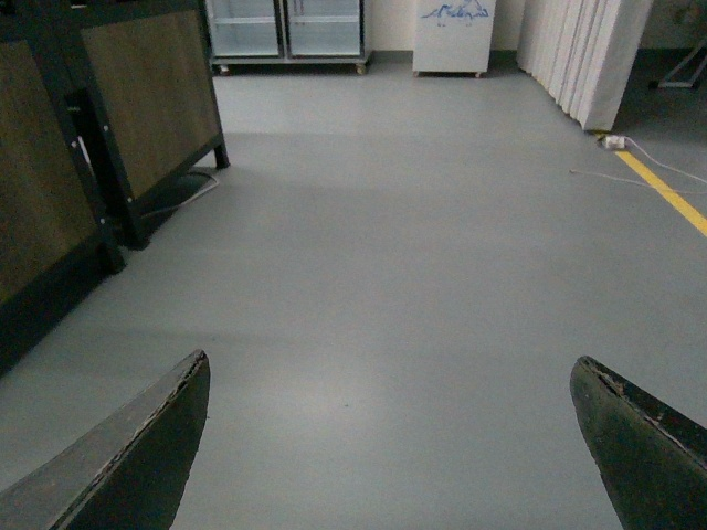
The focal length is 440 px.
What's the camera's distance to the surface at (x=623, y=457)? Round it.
8 cm.

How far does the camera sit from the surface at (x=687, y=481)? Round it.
7 cm.

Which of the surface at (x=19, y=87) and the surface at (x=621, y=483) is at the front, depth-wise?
The surface at (x=621, y=483).

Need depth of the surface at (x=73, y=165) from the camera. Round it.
104 cm.

